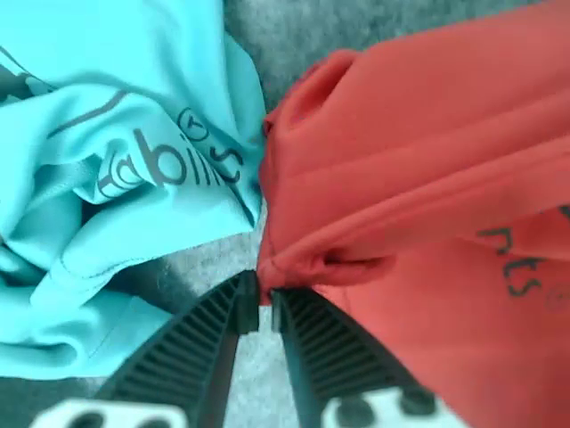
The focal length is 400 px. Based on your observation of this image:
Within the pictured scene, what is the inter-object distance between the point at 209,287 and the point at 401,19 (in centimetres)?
11.8

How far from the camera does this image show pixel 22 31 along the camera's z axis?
117 mm

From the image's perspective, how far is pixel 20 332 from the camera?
0.420 ft

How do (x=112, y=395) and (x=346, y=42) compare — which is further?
(x=346, y=42)

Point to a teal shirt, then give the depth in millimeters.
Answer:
(117, 170), 115 millimeters

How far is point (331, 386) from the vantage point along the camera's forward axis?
85 millimetres

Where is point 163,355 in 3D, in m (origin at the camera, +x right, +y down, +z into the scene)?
(-0.025, 0.032, 0.090)

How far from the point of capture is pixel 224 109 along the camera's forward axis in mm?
126

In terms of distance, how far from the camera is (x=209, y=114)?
12.7cm

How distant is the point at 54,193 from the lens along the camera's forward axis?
0.417 feet

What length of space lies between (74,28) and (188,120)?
4.0 centimetres

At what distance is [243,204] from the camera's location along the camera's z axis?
138mm

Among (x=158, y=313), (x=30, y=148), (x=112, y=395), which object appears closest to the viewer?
(x=112, y=395)

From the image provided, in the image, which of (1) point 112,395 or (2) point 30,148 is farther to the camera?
(2) point 30,148

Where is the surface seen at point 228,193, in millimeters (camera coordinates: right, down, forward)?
(-15, -5, 130)

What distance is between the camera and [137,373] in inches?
3.35

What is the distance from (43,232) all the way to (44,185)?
15 millimetres
